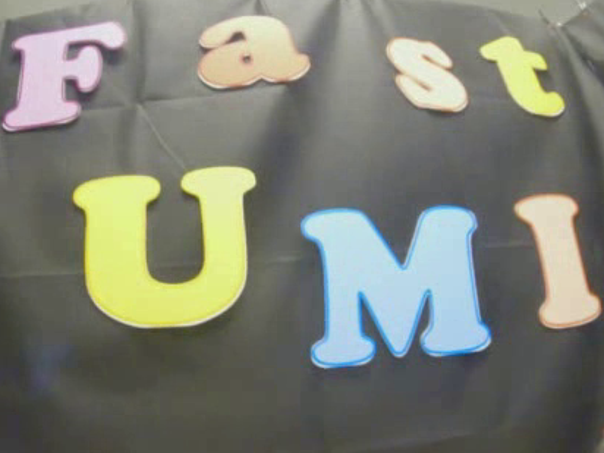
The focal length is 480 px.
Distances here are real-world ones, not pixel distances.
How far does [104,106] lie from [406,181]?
2.191 feet

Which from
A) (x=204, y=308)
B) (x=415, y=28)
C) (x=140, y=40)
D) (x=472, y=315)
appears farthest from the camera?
(x=415, y=28)

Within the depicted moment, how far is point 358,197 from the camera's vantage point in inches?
37.44

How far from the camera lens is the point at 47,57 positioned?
969 millimetres

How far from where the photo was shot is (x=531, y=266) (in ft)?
3.231

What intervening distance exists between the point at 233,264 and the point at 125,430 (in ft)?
1.339

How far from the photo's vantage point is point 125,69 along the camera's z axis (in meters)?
0.982

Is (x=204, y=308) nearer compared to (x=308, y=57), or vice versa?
(x=204, y=308)

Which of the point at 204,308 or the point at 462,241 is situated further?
the point at 462,241

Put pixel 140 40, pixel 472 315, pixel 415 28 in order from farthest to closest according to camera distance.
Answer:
pixel 415 28 > pixel 140 40 > pixel 472 315

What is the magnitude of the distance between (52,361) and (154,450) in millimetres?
278

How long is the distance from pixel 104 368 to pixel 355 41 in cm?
102.0

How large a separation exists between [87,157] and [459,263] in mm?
806

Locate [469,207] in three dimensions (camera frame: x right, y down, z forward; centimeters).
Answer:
(37.7, -5.8, 99.6)

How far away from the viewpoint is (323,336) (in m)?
0.854

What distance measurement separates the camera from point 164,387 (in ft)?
2.538

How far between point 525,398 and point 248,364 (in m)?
0.632

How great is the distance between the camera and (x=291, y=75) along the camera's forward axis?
1030mm

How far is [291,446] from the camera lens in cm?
79.2

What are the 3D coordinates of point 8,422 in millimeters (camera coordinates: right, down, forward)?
(-541, 426, 686)

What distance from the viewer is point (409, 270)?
92.1cm

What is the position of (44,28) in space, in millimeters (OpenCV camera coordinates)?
(-615, -638, 1020)

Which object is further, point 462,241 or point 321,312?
point 462,241
